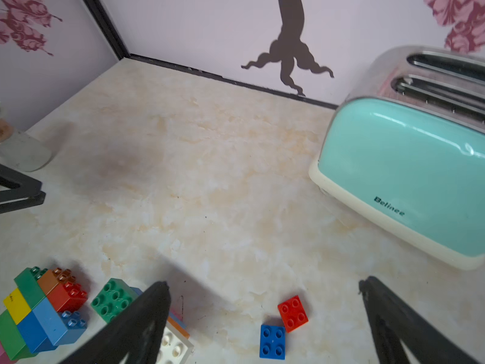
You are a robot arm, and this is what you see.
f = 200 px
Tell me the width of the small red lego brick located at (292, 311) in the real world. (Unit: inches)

~1.3 inches

